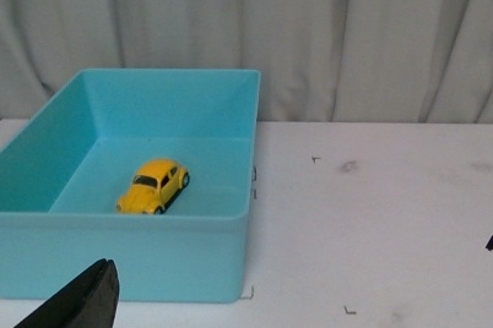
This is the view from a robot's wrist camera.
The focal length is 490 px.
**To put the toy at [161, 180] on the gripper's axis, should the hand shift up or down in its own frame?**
down

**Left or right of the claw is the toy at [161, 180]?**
left

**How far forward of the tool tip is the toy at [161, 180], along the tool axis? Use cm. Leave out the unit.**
34.7

